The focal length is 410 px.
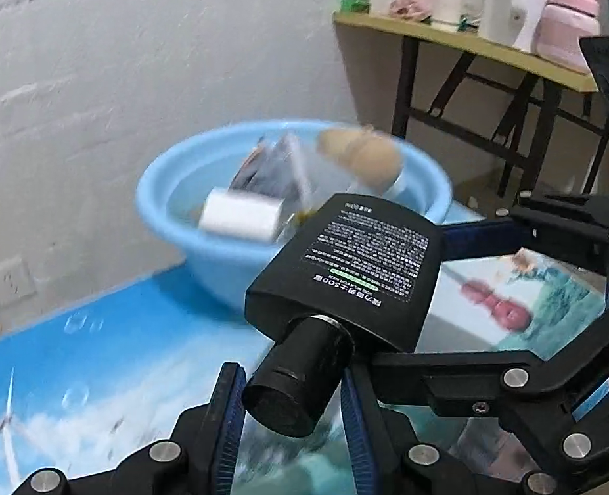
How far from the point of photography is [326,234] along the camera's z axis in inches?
5.78

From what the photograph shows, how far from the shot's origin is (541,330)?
302 mm

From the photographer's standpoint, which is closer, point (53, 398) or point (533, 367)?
point (533, 367)

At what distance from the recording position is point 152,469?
0.207 feet

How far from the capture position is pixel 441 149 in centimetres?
131.7

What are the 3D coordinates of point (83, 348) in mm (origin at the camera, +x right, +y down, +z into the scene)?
(-176, 79, 279)

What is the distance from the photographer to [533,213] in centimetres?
16.0

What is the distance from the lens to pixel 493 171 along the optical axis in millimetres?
1626

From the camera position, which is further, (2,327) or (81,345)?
(2,327)

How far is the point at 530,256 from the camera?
39.4 cm

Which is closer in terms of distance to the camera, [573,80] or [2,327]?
[573,80]

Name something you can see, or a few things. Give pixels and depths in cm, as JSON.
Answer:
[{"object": "black cap", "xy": [299, 377], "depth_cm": 10.0}, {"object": "side table", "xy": [460, 42], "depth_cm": 62.5}, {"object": "flat black bottle", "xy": [355, 265], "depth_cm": 13.5}]

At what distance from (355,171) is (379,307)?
17.7cm

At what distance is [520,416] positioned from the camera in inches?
3.19

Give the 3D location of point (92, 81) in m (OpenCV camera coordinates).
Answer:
(-0.369, -0.299, 0.599)

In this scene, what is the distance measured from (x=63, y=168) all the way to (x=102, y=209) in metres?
0.124

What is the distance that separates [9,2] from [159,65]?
0.316 m

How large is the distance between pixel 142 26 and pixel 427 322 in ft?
2.169
